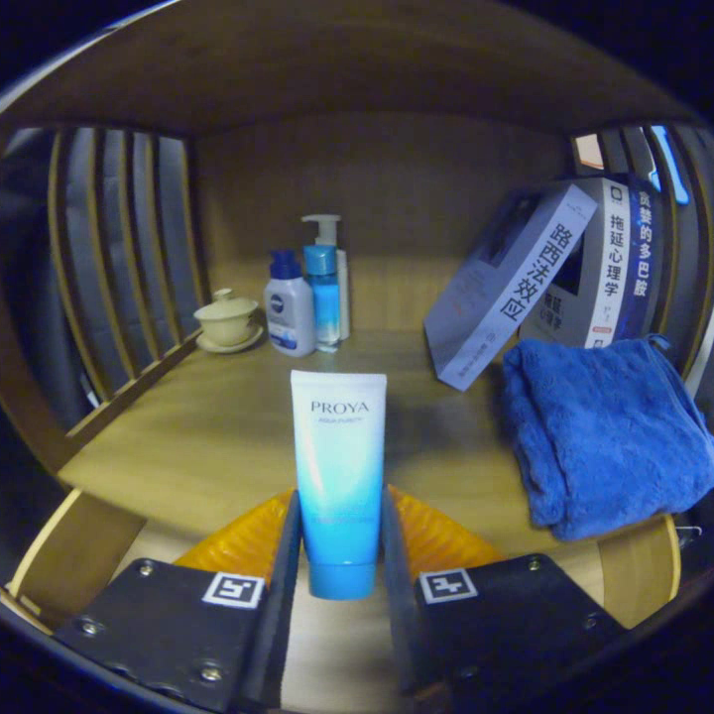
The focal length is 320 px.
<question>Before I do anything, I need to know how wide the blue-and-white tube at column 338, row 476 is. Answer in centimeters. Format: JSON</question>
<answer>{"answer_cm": 3.4}</answer>
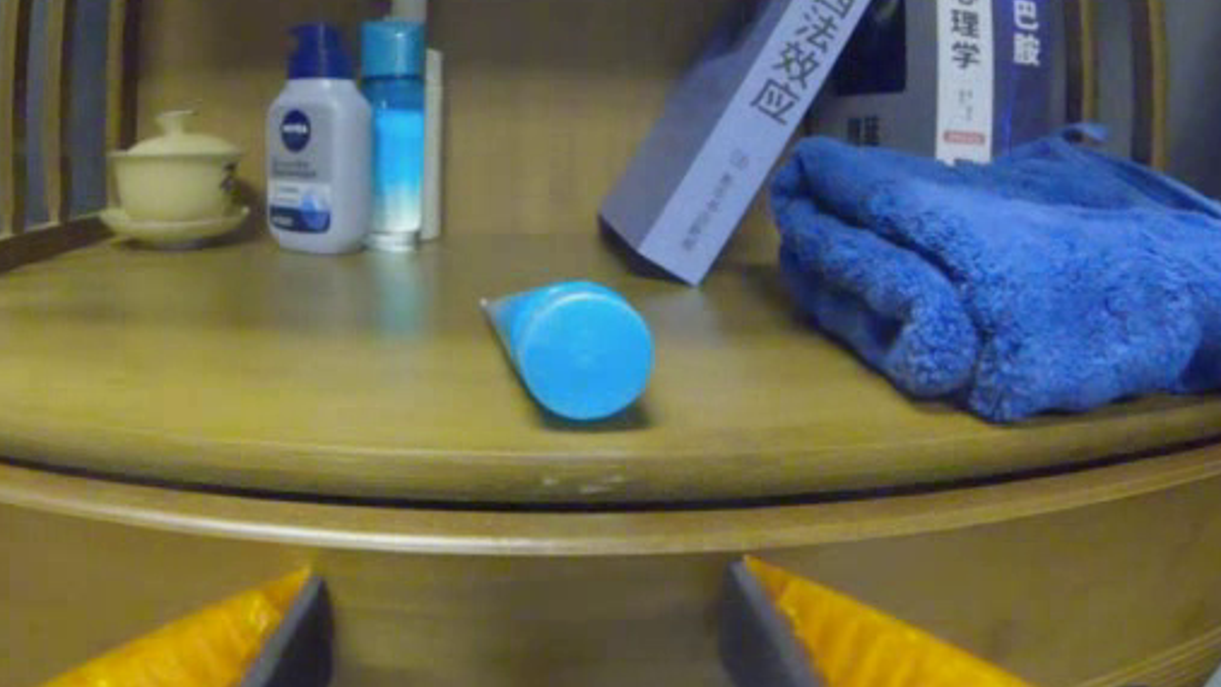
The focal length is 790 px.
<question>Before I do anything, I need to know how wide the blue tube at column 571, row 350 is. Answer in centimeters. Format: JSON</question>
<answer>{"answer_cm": 3.2}</answer>
